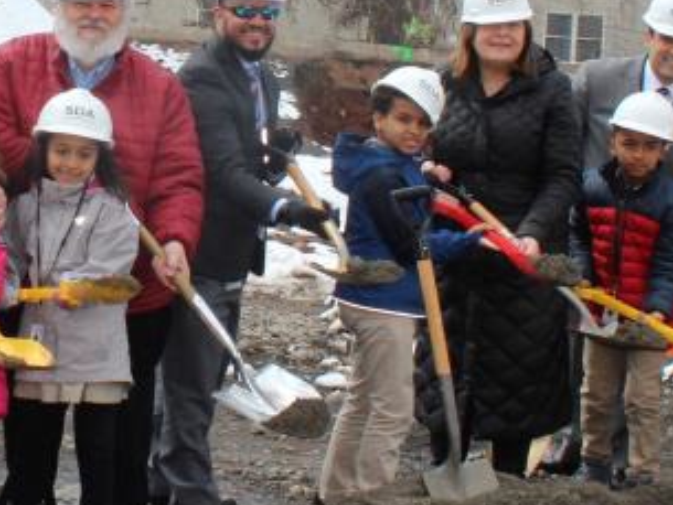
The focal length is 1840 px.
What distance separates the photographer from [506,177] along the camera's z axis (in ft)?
19.9

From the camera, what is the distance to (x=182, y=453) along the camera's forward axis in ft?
19.7

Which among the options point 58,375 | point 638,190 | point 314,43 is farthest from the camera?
point 314,43

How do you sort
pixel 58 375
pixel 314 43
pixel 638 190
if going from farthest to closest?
pixel 314 43 > pixel 638 190 > pixel 58 375

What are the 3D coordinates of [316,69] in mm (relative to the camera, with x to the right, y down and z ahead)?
(-252, -2305, 23083)

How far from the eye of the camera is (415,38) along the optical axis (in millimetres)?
27419

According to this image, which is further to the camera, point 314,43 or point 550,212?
point 314,43

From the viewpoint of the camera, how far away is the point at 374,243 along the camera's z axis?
19.3ft

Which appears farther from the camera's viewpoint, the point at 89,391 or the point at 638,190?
the point at 638,190

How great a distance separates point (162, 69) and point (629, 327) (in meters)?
1.78

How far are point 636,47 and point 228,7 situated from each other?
2635 cm

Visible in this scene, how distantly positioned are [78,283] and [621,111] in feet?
6.69

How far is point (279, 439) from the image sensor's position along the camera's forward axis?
8284 mm

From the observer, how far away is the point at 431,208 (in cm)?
580

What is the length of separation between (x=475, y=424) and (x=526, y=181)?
2.70ft

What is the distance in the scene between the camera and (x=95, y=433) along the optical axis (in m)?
5.37

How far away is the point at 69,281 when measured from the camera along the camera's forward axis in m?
5.21

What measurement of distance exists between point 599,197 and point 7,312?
7.11ft

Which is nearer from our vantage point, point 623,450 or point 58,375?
point 58,375

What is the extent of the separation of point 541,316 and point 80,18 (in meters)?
1.81

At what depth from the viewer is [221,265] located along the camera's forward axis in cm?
601

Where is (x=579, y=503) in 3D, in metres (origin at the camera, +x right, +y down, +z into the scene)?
(0.68, 0.71, 5.22)

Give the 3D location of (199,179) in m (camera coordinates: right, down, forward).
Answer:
(-0.42, -0.22, 5.60)
